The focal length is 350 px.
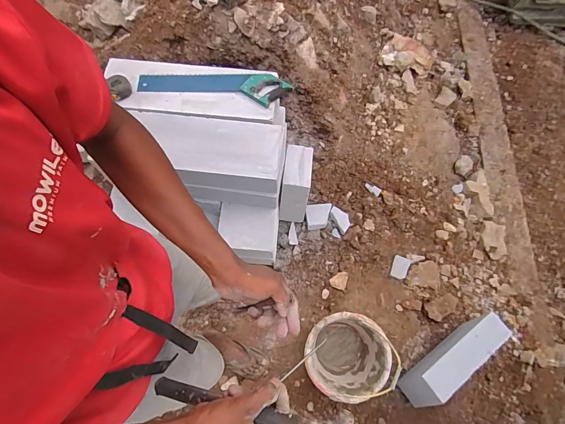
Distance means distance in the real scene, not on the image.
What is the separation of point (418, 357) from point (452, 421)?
0.248 metres

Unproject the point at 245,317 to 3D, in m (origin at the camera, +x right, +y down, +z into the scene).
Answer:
(-0.145, 0.417, 1.386)

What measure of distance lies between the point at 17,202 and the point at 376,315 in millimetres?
1336

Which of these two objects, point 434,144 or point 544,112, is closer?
point 434,144

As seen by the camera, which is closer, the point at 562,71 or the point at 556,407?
the point at 556,407

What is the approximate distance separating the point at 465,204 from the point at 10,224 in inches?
70.10

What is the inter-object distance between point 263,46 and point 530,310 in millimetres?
1585

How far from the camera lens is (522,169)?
1803 millimetres

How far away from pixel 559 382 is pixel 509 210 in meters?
0.755

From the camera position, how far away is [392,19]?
77.68 inches

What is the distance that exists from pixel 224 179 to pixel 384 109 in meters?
1.005

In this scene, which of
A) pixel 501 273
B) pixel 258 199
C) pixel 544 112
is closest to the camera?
pixel 258 199

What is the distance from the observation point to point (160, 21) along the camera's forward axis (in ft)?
4.439

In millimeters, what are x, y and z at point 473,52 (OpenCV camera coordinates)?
(1124, -944, 2072)

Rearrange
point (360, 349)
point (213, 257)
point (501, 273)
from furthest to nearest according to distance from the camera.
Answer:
point (501, 273) > point (360, 349) > point (213, 257)

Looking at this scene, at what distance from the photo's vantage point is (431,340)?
1.382 m

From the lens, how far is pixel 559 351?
147.9cm

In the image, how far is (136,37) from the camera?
55.36 inches

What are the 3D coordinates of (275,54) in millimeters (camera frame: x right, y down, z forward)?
(-28, -618, 1383)

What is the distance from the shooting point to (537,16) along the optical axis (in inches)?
82.99

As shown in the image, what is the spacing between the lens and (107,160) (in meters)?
0.453

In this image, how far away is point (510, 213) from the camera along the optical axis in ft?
5.591

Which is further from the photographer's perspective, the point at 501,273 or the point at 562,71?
the point at 562,71
